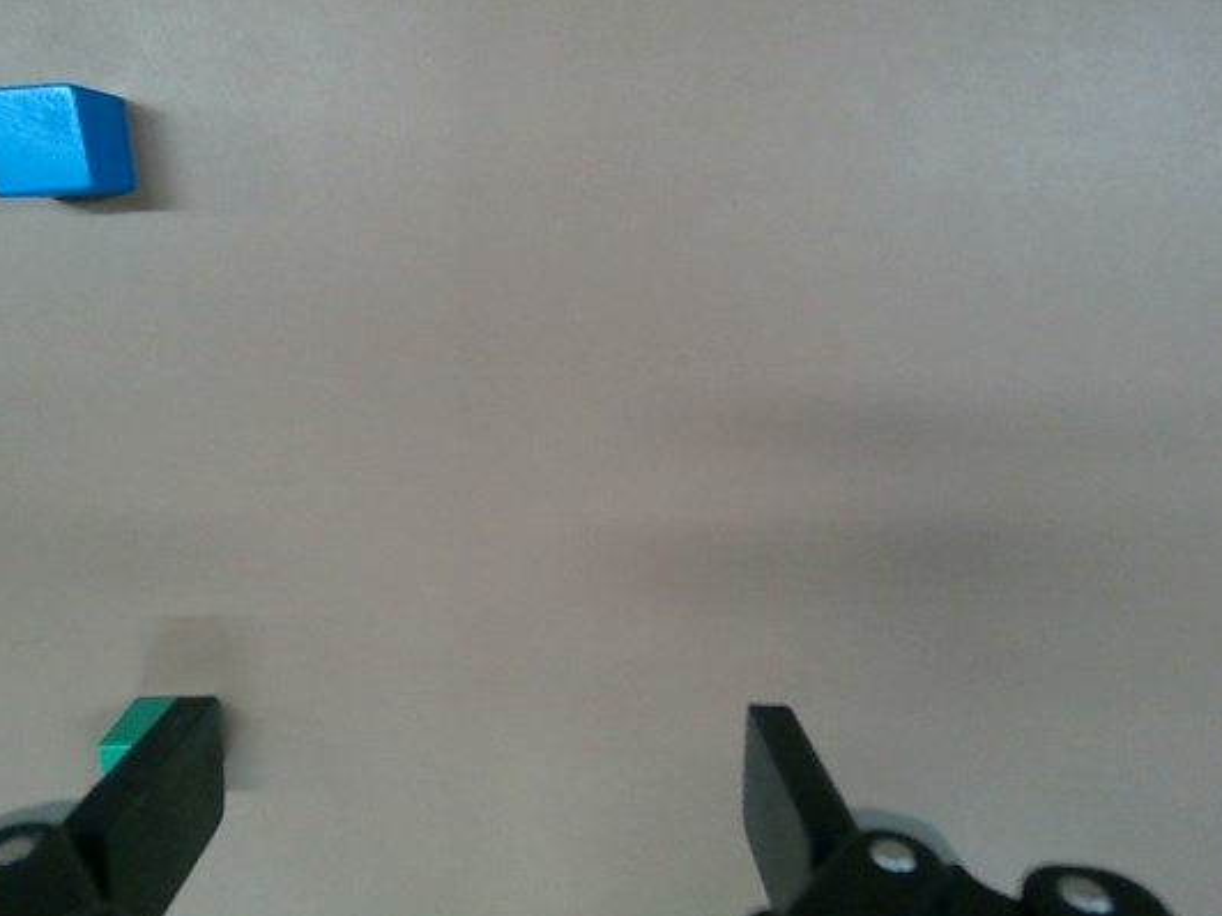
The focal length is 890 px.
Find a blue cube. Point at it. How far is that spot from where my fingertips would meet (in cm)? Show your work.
Where the fingertips would meet: pixel (492, 726), depth ≈ 16.4 cm
Blue cube: pixel (56, 143), depth ≈ 41.8 cm
Forward = object depth - fingertip depth = 41.8 - 16.4 = 25.4 cm
Right of the fingertips ≈ -22.4 cm
Down from the fingertips ≈ -18.2 cm
Distance = √(forward² + right² + down²) = √(25.4² + (-22.4)² + (-18.2)²) = 38.4 cm
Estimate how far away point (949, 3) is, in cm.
45.5
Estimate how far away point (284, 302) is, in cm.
48.5
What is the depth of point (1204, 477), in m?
0.51
